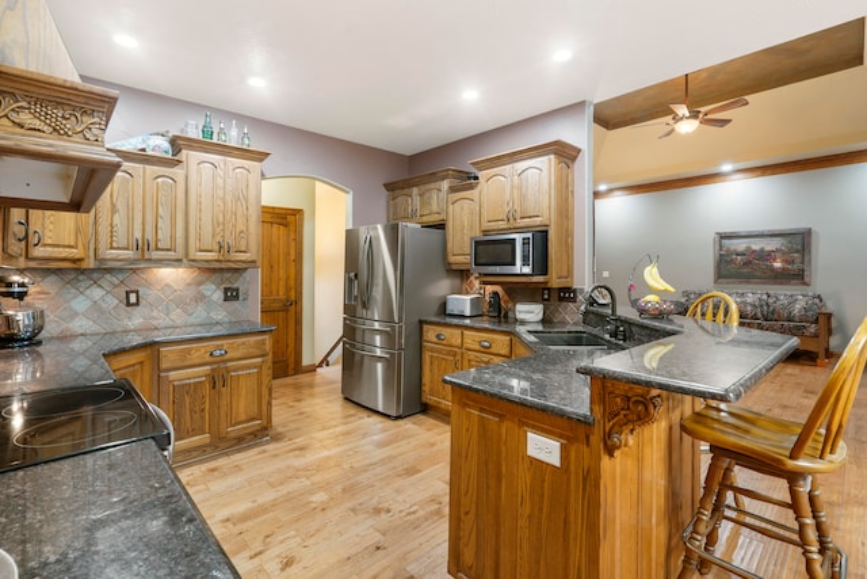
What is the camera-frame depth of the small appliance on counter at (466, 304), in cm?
406.2
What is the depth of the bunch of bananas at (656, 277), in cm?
316.2
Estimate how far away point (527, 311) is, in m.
3.703
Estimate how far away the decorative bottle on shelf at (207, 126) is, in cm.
329.1
